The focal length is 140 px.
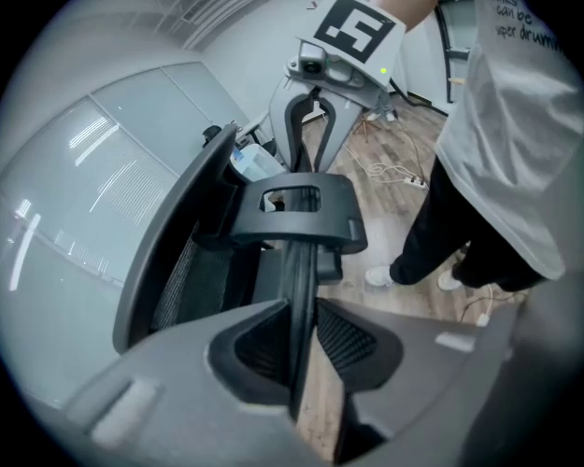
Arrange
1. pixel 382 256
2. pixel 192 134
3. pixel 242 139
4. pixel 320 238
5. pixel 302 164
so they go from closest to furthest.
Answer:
pixel 320 238
pixel 302 164
pixel 382 256
pixel 192 134
pixel 242 139

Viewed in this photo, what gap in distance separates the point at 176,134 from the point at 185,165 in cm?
43.5

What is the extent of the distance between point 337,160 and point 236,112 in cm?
230.7

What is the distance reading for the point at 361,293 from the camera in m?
0.904

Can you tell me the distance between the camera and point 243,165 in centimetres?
102.9

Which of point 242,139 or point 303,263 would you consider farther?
point 242,139

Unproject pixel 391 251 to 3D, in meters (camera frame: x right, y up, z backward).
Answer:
(0.740, -0.136, -0.910)

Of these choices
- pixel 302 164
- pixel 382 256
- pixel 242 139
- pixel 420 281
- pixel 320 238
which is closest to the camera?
pixel 320 238

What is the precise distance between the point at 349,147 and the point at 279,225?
214.4 centimetres

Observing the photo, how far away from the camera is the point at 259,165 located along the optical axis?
1.064m

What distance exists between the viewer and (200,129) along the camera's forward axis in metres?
1.486

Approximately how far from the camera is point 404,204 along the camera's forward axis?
996mm

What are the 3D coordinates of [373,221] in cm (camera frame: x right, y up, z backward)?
(68.6, 9.8, -108.9)

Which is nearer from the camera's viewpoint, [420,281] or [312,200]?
[312,200]

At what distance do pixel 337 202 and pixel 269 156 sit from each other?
130.3 centimetres

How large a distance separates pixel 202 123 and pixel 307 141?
5.975ft

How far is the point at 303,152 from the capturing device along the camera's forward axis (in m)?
0.176

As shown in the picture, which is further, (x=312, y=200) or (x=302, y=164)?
(x=302, y=164)

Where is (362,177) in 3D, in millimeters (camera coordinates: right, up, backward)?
(748, 596, -1354)

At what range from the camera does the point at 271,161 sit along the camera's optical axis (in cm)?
120.8

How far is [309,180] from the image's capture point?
12.5 cm

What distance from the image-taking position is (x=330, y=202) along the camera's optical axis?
0.118 meters

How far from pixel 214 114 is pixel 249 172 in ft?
6.199
